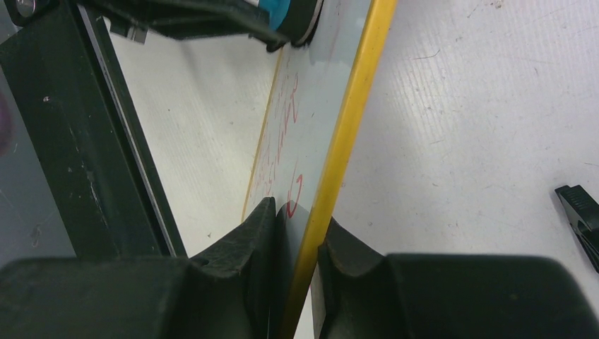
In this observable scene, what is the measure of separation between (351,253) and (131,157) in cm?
33.6

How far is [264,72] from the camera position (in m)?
0.282

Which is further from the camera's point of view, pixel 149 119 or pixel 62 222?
pixel 62 222

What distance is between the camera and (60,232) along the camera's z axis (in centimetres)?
39.7

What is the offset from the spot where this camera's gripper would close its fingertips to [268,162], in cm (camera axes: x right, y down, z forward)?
(-1.7, -2.3, 5.7)

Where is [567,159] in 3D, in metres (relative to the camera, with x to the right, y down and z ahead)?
(0.200, -0.007, 0.224)

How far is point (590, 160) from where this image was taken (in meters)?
0.220

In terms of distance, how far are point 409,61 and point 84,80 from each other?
348 millimetres

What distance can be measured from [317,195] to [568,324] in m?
0.064

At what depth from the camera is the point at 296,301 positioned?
3.78 inches

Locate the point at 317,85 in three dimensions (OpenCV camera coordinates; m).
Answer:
(0.008, -0.032, 0.118)

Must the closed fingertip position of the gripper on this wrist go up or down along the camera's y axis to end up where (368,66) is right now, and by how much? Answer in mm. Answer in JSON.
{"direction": "up", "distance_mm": 45}

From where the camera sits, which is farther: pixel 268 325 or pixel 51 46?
pixel 51 46

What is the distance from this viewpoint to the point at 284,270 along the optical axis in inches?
4.16

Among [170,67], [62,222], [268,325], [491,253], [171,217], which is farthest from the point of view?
[62,222]

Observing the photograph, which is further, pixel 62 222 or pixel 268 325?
pixel 62 222

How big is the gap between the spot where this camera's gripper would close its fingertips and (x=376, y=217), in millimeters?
146

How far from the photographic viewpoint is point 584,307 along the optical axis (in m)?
0.031

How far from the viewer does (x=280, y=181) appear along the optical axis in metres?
0.152

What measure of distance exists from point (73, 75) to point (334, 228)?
0.387 meters

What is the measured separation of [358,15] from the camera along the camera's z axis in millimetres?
86

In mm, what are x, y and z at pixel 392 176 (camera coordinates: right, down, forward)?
(82, 7, 264)

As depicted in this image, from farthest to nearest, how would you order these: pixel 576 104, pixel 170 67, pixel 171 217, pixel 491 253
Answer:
pixel 171 217, pixel 170 67, pixel 491 253, pixel 576 104

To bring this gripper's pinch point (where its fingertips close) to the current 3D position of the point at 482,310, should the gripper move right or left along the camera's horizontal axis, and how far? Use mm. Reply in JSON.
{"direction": "right", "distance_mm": 21}

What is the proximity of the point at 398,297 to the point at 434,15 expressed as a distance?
257 millimetres

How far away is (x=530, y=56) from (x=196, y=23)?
232mm

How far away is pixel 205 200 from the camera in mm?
325
